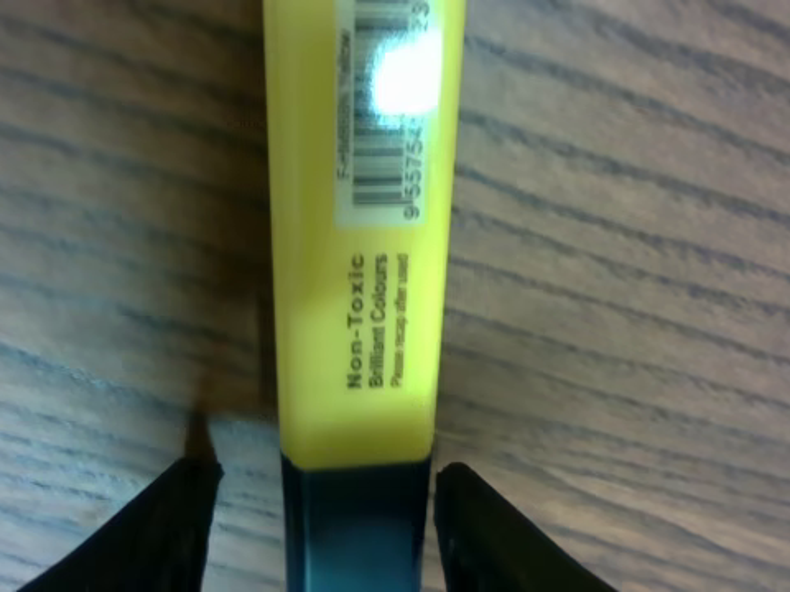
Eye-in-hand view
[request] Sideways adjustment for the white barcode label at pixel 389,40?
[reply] right 0.7cm
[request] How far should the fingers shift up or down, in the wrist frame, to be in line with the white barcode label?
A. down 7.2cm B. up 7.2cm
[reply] B
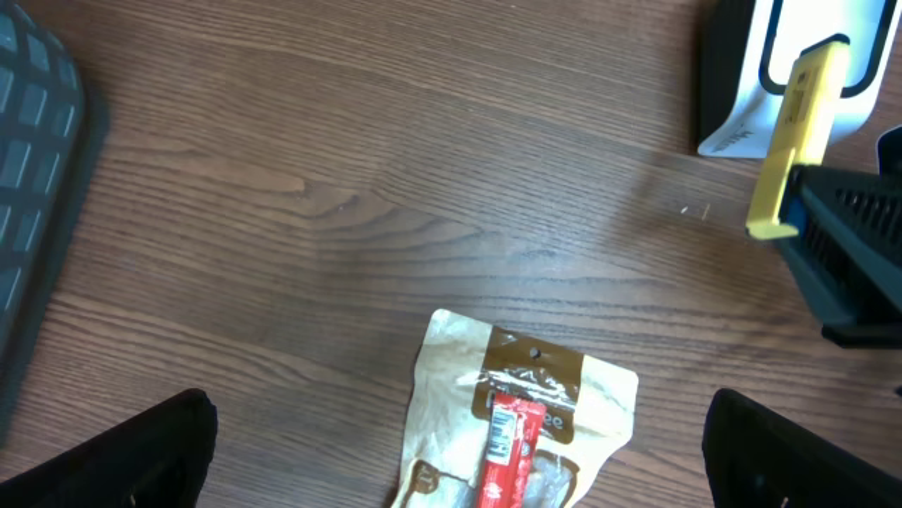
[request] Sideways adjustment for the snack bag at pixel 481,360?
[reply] right 1.9cm
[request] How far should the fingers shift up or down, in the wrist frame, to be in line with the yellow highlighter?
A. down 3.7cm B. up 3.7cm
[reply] B
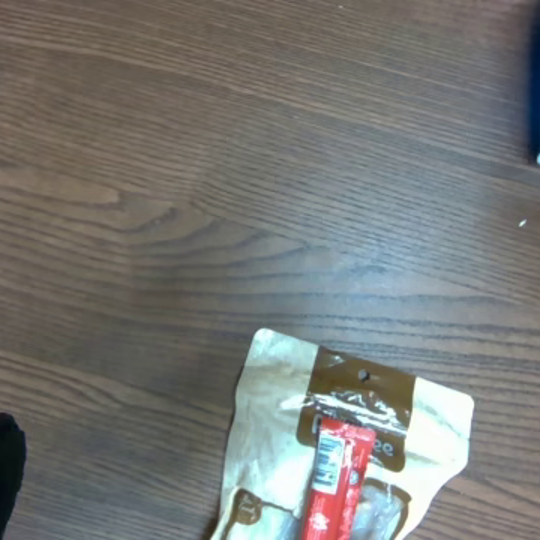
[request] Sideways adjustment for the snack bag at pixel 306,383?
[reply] right 1.9cm
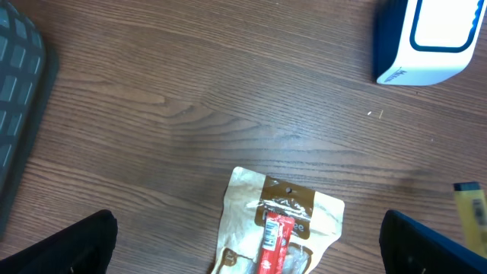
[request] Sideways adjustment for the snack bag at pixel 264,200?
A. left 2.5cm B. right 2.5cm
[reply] B
